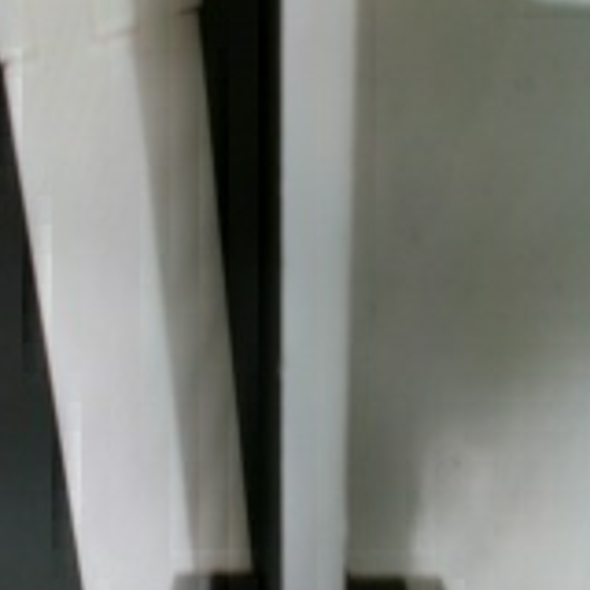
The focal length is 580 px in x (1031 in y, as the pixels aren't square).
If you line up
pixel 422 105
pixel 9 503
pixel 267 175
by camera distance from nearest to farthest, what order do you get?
pixel 422 105 < pixel 267 175 < pixel 9 503

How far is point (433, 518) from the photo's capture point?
8.7cm

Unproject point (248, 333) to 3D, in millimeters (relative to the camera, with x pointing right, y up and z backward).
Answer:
(-8, -4, -105)

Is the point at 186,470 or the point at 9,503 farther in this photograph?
the point at 9,503

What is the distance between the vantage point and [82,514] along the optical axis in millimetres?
94

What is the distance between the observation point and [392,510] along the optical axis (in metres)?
0.087

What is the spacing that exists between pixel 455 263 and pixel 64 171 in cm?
5.6

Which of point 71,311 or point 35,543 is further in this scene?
point 35,543

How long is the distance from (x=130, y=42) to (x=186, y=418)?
33 mm

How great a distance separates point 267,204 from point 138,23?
2.9cm

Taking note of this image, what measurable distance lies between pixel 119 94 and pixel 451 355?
0.051 metres

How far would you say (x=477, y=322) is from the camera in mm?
82

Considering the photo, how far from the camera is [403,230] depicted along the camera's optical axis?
8.1cm

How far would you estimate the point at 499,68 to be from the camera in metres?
0.076

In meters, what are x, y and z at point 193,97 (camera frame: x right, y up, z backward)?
(-0.018, 0.020, -0.103)

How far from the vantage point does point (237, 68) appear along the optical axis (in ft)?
0.350

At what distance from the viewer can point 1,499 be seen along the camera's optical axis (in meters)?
0.133

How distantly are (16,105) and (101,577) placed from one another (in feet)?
0.147

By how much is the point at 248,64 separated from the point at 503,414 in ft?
0.180

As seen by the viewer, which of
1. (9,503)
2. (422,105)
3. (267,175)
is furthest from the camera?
(9,503)

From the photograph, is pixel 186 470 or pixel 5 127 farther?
pixel 5 127

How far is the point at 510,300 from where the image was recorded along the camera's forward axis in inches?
3.17

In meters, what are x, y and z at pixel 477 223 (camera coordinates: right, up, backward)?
(0.024, 0.005, -0.079)
